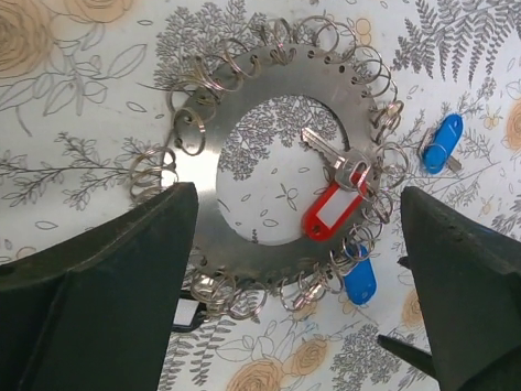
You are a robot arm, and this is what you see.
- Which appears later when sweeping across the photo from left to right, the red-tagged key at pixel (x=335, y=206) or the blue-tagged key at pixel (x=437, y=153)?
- The blue-tagged key
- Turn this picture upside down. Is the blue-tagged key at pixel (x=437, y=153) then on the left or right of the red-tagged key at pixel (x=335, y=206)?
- Left
